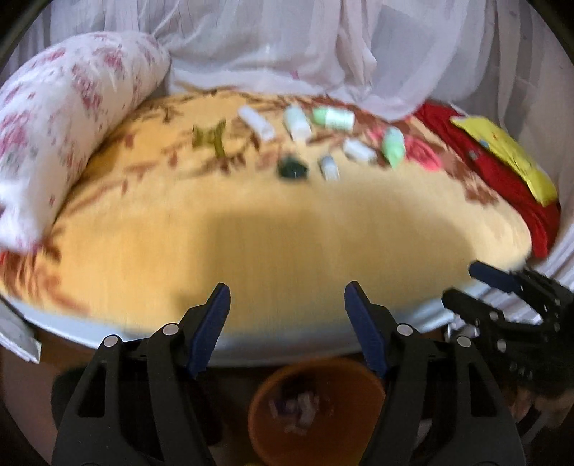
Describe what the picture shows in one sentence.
A black two-fingered gripper is in front of a bed with a yellow floral cover, on which several small bottles and other items are scattered, with pale curtains behind.

Calculate the distance from pixel (x=119, y=226) to pixel (x=213, y=248). Measure in centimetres. Number only.
10.0

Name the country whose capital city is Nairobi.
Kenya

From the camera's point of view, which is nearer: pixel (x=213, y=248) or pixel (x=334, y=220)?
pixel (x=213, y=248)

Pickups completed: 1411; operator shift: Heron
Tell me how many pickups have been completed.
1411 pickups

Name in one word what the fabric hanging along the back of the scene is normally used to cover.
Windows

What distance separates pixel (x=205, y=82) from the yellow floral blanket at (x=287, y=233)? Measure in centimetres. Number only.
61.1

Compute the depth of the yellow floral blanket at (x=287, y=233) in camera coordinates. Measure in centimetres. Number only.
19.0

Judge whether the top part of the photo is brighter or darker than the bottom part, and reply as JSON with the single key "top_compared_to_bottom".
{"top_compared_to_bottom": "brighter"}

